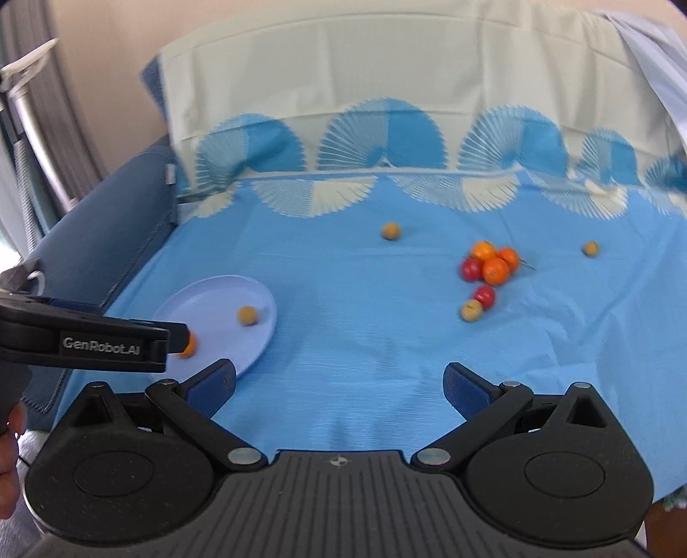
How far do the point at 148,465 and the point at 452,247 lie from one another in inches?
18.56

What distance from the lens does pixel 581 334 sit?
12.34 inches

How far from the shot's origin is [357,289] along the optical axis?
0.432 m

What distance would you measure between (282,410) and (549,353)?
0.305 meters

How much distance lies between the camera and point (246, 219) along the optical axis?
1.917 ft

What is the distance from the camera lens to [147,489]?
42 mm

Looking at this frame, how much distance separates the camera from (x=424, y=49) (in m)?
0.486

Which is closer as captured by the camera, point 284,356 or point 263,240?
point 284,356

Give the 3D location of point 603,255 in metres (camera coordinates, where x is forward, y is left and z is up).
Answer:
(0.397, -0.433, 0.055)

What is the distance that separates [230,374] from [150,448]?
0.066 metres

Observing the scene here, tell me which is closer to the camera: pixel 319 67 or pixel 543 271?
pixel 543 271

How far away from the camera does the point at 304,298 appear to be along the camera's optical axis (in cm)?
43.6

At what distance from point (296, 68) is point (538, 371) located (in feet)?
2.137

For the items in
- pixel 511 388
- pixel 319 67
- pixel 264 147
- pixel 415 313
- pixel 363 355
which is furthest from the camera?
pixel 264 147

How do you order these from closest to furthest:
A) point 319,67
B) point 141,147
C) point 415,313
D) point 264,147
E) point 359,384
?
point 359,384
point 415,313
point 319,67
point 264,147
point 141,147

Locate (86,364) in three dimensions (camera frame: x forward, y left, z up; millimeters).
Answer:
(112, 118, -35)

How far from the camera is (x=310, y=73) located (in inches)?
20.98

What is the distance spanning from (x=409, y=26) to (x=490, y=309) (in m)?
0.544

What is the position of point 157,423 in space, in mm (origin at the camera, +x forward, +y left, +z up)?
(76, 53, -39)

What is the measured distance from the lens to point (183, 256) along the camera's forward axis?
0.534 m

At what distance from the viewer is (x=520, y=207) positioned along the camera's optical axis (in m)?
0.507

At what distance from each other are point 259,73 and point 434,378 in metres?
0.633

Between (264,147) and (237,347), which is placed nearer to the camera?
(237,347)
